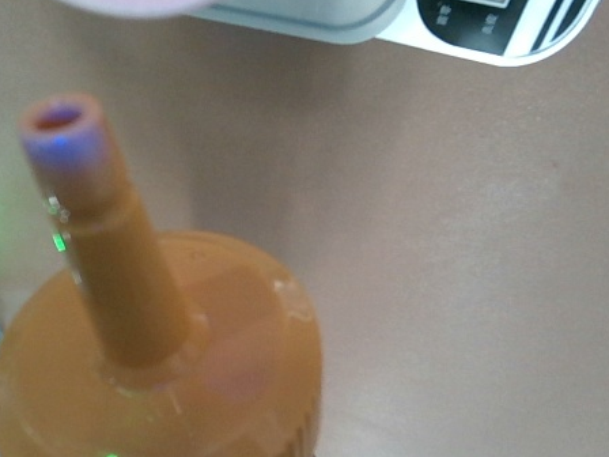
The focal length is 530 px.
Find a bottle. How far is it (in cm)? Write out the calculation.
Pixel: (157, 377)
Endpoints: (4, 338), (319, 377)
Apparent span = sqrt((319 - 4)^2 + (377 - 338)^2) = 317 px
Actual span ≈ 5.5 cm
Distance = focal length * actual span / apparent span = 530 * 5.5 / 317 = 9.2 cm
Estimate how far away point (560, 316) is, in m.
0.281
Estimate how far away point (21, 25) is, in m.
0.246
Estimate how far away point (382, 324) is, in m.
0.336
